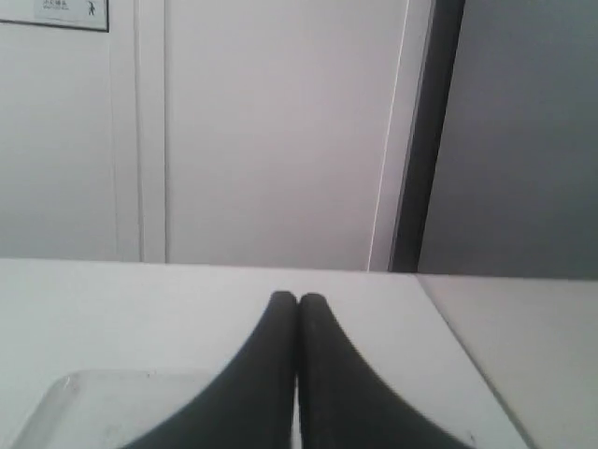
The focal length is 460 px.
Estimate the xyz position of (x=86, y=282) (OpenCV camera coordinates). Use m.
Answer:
(-0.315, 0.117, 0.691)

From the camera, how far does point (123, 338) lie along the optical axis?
1.860 feet

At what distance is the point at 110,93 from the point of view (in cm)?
110.6

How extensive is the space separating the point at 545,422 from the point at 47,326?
581 millimetres

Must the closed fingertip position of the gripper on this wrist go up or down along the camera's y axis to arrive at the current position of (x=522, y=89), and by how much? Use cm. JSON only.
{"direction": "up", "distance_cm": 28.2}

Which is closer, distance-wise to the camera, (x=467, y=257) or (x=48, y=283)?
(x=48, y=283)

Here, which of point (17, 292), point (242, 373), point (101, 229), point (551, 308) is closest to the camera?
point (242, 373)

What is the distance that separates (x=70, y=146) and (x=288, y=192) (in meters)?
0.549

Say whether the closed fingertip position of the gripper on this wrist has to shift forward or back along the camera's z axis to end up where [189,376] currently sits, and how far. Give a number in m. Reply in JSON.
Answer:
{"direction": "forward", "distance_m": 0.384}

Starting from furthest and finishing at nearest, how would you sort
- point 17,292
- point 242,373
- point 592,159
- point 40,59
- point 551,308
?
point 40,59 → point 592,159 → point 551,308 → point 17,292 → point 242,373

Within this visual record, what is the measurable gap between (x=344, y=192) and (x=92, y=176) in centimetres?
64.5

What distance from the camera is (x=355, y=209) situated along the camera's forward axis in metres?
1.233

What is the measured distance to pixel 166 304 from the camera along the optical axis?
648mm

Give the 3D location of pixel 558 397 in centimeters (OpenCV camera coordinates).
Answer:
(29.1, 21.5, 52.0)

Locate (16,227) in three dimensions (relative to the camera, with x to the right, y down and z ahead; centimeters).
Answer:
(-72.8, 6.0, 120.2)

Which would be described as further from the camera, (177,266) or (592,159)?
(592,159)

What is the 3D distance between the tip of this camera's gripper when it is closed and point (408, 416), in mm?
55

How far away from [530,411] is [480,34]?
0.809 m

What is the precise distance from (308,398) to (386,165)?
3.770 feet

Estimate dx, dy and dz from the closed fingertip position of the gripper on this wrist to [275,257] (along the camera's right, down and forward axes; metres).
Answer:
(-0.063, 0.115, 1.149)

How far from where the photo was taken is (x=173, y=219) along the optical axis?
1222 millimetres

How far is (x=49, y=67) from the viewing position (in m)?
1.082

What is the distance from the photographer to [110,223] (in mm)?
1216

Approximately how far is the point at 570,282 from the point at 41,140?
3.882ft

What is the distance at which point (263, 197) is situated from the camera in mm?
1211

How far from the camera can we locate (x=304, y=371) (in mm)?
91

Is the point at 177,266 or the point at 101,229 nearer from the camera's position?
the point at 177,266
